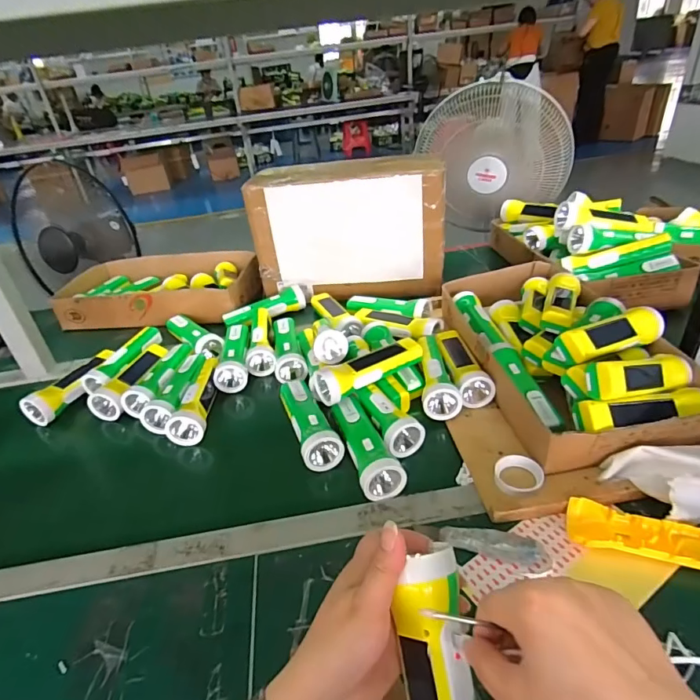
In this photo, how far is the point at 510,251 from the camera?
1.037 metres

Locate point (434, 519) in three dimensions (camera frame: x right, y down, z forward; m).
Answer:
(0.095, 0.191, 0.504)

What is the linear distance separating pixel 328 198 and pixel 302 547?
64.3 cm

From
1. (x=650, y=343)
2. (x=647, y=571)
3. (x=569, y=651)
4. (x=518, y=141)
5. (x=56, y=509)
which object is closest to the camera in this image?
(x=569, y=651)

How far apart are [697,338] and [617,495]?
295mm

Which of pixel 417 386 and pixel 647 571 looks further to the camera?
pixel 417 386

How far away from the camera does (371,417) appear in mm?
621

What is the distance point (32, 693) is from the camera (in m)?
0.400

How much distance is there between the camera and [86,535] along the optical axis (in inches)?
32.72

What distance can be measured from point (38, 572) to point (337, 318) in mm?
556

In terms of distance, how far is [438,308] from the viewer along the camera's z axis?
88.2 cm

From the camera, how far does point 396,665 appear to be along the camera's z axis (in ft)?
0.951

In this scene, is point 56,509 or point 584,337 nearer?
point 584,337

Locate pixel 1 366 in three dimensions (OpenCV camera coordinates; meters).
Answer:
(-0.733, 0.034, 0.938)

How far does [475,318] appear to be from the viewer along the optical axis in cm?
76.1

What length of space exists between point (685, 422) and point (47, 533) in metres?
0.978

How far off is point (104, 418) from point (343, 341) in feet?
1.331

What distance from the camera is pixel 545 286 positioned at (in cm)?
79.0

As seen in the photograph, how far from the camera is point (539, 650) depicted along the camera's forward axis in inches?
8.18

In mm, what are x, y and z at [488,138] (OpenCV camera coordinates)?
(380, -580, 1223)

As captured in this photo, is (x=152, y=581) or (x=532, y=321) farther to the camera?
(x=532, y=321)

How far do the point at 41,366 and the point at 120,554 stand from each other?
516 millimetres

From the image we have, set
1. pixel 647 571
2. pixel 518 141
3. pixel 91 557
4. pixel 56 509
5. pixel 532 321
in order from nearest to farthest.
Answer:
pixel 647 571
pixel 91 557
pixel 532 321
pixel 56 509
pixel 518 141
